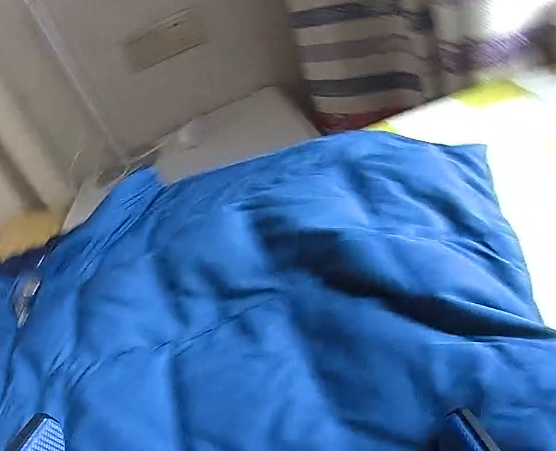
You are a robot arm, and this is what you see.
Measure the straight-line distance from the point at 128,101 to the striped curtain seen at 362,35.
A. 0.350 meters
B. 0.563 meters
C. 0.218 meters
B
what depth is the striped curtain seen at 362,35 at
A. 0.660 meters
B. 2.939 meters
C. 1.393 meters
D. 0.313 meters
A
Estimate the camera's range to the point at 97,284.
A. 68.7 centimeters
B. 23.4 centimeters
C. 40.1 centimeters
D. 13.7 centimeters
B
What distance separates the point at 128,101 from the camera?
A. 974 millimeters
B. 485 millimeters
A
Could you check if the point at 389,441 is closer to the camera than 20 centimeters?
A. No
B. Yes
B
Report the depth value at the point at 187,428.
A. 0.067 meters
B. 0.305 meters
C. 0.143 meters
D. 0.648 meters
C
